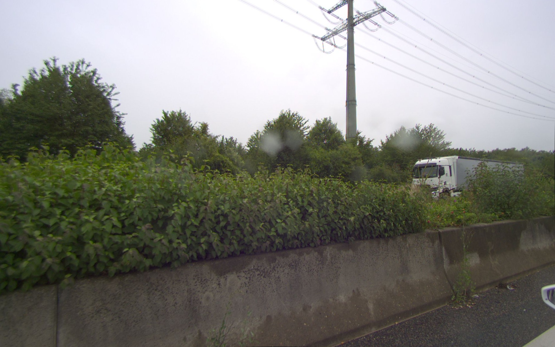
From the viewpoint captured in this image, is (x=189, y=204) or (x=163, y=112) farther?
(x=163, y=112)

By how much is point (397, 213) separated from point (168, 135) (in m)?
29.8

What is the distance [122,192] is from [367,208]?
95.2 inches

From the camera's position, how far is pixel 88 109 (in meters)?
22.8

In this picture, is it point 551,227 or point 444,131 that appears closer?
point 551,227

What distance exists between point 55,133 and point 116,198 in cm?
2704

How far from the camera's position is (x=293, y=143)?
2936cm

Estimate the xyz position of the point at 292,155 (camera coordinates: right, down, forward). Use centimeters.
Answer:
(135, -194, 2873)

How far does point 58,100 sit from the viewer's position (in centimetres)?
2279

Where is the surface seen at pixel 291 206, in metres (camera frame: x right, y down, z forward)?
(0.12, 0.30, 2.95)

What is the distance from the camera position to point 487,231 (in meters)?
4.40

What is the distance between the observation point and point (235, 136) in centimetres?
3142

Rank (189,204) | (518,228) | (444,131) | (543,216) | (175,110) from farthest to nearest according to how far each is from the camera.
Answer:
(444,131) > (175,110) > (543,216) > (518,228) > (189,204)

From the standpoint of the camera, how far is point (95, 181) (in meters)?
2.12

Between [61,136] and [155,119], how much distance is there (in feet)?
28.1

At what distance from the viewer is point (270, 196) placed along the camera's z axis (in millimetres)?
2880

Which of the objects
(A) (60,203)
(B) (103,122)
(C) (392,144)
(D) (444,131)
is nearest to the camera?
(A) (60,203)

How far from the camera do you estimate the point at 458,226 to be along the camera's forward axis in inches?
158

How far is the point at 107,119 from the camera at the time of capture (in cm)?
2442

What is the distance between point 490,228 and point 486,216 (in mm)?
414

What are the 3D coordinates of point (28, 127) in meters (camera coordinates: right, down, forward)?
(-20.68, -3.81, 23.40)

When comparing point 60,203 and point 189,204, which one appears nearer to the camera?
point 60,203

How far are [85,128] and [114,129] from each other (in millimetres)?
4590
